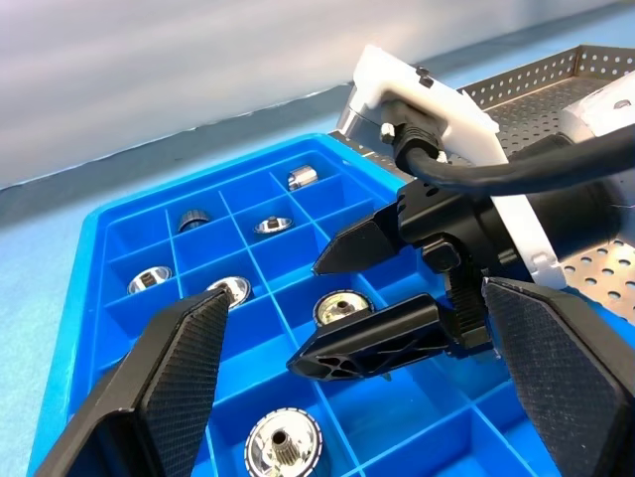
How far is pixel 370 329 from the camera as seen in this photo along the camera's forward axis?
153mm

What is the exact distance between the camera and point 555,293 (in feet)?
0.267

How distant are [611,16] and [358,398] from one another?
91.1 centimetres

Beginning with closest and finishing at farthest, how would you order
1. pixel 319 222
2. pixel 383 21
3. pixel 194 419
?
pixel 194 419 < pixel 319 222 < pixel 383 21

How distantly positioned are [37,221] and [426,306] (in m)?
0.517

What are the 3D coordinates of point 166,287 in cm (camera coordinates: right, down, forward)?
(-9.9, 3.0, 25.3)

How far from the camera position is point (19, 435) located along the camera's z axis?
242 millimetres

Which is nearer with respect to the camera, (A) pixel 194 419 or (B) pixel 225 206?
(A) pixel 194 419

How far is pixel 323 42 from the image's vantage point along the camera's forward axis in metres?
0.650

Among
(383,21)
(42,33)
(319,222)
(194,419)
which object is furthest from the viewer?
(383,21)

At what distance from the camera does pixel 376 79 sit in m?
0.132

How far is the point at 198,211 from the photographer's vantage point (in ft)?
1.091

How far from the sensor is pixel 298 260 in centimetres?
29.2

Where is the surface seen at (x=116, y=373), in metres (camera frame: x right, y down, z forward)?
(-0.034, 0.022, 0.066)

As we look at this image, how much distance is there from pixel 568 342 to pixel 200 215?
29.9 cm

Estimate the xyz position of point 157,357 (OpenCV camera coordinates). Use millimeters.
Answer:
(-29, 21, 69)

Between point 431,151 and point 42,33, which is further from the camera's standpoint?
point 42,33

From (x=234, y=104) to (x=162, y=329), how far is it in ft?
2.069

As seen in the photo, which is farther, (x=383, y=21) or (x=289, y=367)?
(x=383, y=21)

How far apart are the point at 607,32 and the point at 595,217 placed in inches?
30.00

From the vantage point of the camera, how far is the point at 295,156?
362 millimetres

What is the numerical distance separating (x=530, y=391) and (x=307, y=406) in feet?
0.445

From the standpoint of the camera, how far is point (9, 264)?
0.412 metres
